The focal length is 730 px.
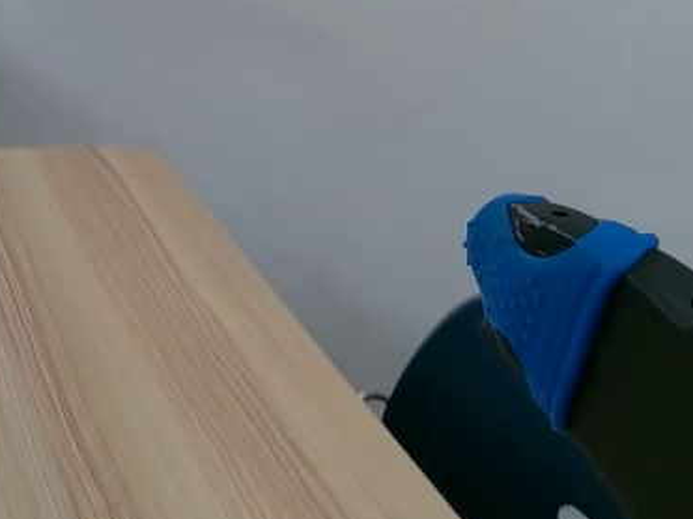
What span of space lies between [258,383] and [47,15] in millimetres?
786

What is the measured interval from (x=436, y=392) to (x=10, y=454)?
362 mm

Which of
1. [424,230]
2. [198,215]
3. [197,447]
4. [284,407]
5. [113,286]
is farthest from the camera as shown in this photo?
[424,230]

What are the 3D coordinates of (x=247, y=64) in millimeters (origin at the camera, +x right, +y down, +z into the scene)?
(-137, -271, 992)

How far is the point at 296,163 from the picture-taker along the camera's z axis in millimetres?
1038

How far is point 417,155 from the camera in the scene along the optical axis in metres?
0.98

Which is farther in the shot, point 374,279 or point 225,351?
point 374,279

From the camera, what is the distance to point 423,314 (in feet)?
3.56

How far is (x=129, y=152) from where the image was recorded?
0.81 meters

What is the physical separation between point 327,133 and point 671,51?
431mm

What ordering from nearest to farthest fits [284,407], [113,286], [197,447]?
[197,447]
[284,407]
[113,286]

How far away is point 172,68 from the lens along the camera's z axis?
103.1 cm

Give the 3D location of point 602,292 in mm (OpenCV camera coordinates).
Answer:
(32, 4, 94)

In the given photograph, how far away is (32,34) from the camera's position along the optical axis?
3.546 ft

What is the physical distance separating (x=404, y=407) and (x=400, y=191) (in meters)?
0.40

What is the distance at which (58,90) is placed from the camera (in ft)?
3.65

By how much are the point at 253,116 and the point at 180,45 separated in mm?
147

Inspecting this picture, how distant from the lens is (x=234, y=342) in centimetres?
59.2

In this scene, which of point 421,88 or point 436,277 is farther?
point 436,277

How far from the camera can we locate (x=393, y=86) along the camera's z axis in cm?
94.5

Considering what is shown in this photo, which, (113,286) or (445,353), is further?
(445,353)

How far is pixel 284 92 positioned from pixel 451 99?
0.23 metres

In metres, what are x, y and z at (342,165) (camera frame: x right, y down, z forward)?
(-0.006, -0.132, 1.018)
